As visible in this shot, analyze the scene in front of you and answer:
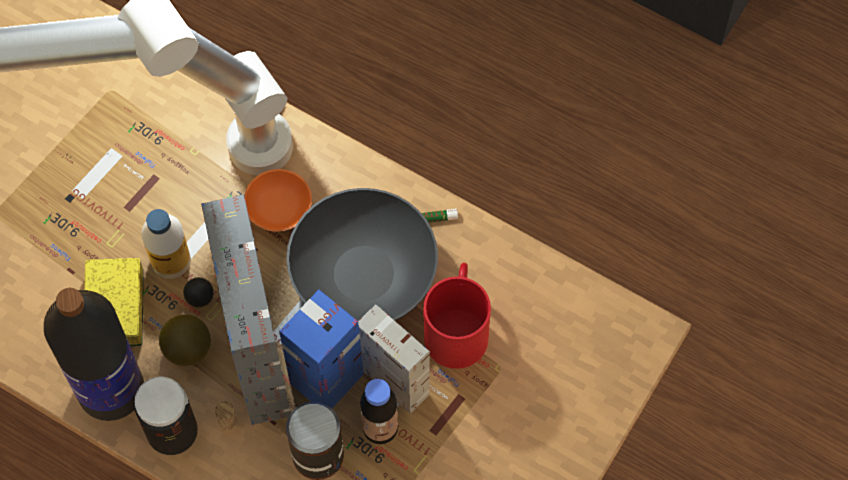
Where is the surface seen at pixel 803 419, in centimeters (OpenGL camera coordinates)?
(66.7, -31.5, -333.8)

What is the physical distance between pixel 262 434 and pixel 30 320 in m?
0.348

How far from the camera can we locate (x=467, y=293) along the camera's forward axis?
96.21 inches

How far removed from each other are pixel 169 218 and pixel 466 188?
3.864 ft

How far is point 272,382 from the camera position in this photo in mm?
2316

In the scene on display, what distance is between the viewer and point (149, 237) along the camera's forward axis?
2.432 m

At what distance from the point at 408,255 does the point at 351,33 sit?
1.209 meters

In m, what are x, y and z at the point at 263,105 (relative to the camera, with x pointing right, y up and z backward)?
(-0.205, 0.171, -2.421)

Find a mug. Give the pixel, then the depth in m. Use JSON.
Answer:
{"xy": [457, 321], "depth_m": 2.495}

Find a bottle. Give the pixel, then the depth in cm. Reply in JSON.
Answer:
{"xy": [379, 412], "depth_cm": 232.9}

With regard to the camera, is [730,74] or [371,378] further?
[730,74]

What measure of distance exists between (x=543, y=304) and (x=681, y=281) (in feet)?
3.231

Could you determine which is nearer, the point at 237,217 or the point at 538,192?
the point at 237,217

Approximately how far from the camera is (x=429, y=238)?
8.178 ft

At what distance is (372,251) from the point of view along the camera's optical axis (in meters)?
2.535

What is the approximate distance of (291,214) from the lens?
2.557m

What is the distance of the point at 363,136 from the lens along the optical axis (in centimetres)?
356.3

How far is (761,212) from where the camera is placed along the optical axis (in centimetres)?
349.8

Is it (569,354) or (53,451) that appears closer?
(569,354)
